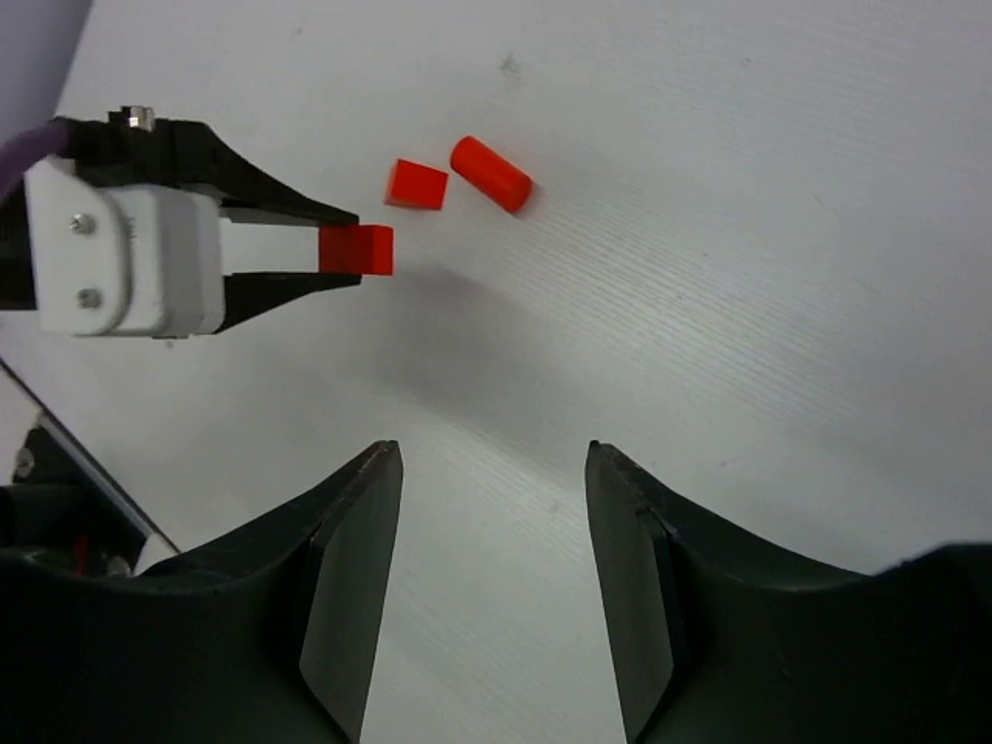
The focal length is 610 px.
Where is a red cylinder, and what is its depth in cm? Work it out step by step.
Position in the image: (476, 163)
Edges: (454, 147), (526, 199)
Span in the image = √((526 - 454)² + (199 - 147)²) = 89 px
Physical span ≈ 5.5 cm
Depth = focal length · physical span / span in the image = 610 · 5.5 / 89 = 37.7 cm
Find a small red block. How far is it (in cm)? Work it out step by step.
Position in the image: (419, 185)
Edges: (390, 181), (443, 191)
Span in the image = √((443 - 390)² + (191 - 181)²) = 54 px
Physical span ≈ 3.5 cm
Depth = focal length · physical span / span in the image = 610 · 3.5 / 54 = 39.5 cm
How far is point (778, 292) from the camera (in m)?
0.308
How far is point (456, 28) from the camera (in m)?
0.402
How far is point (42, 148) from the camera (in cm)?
16.3
